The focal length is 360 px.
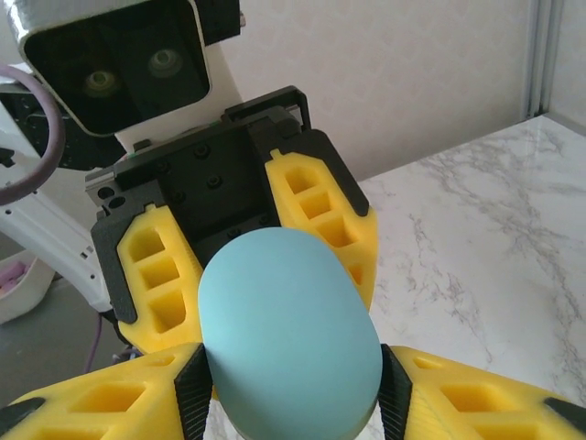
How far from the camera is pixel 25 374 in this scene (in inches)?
23.62

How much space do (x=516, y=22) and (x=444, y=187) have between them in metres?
0.333

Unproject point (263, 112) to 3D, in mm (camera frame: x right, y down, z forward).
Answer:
(-13, -45, 148)

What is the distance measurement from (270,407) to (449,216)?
55.9 cm

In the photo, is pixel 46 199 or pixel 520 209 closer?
pixel 46 199

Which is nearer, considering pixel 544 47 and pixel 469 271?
pixel 469 271

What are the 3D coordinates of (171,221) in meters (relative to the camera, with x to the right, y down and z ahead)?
(-0.043, 0.001, 0.124)

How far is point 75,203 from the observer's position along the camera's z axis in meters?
0.714

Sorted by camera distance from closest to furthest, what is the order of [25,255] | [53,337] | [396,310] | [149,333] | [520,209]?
[149,333] < [396,310] < [520,209] < [53,337] < [25,255]

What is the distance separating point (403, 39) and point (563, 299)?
0.480 metres

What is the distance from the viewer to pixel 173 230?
12.2cm

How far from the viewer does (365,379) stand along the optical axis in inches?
3.13

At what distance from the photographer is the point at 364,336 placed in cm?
8.4

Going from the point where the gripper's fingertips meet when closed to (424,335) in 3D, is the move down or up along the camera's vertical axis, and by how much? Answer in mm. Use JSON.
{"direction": "down", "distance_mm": 107}

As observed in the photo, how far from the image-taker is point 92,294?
0.422m

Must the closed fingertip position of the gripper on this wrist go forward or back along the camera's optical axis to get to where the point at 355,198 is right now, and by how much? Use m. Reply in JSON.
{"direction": "forward", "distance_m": 0.026}

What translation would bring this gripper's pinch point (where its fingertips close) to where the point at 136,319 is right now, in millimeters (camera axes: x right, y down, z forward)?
(-48, -6, 12)

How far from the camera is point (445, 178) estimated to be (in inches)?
25.48

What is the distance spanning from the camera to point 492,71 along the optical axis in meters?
0.692

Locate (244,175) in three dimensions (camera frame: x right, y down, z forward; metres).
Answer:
(-0.021, -0.019, 0.150)

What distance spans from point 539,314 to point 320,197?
16.53 inches

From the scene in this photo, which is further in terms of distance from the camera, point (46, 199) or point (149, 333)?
point (46, 199)

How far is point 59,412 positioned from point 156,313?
51 mm

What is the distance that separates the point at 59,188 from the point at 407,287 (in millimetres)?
663

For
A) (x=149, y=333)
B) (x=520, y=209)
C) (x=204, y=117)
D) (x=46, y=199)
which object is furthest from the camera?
(x=520, y=209)

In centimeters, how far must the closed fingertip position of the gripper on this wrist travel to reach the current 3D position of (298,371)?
1.5

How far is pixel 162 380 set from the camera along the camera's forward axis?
69 millimetres
